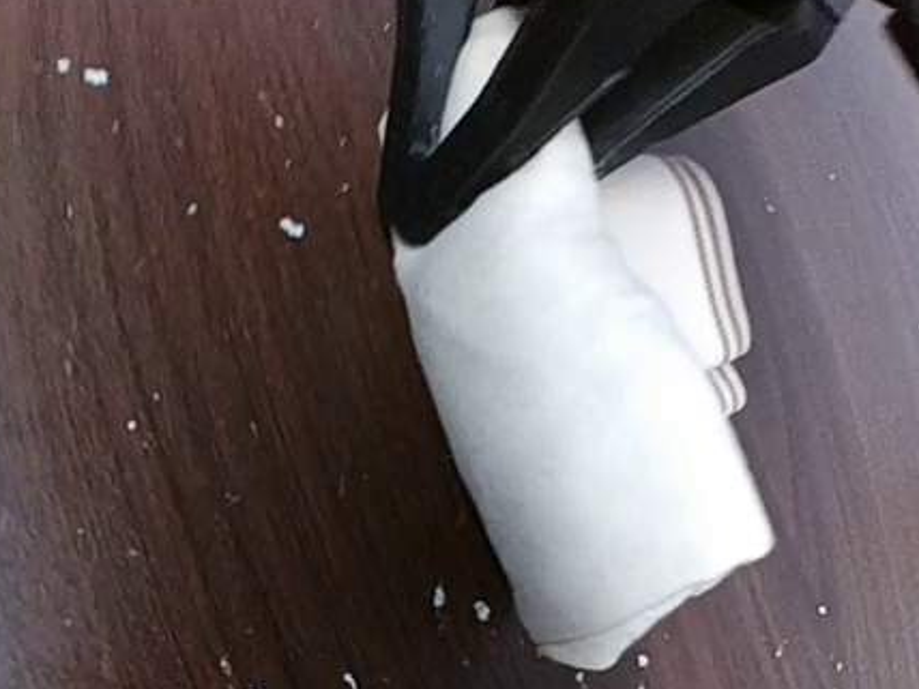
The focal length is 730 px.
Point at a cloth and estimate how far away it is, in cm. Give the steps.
Location: (602, 464)
Edge pixels: (482, 196), (666, 613)
Size in the image = sqrt((666 - 482)^2 + (613 - 196)^2) = 456 px
Physical size: about 7.3 cm
Depth = focal length * physical size / size in the image = 730 * 7.3 / 456 = 11.7 cm
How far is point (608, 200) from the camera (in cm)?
13.7
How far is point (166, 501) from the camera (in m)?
0.112
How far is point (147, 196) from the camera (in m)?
0.115
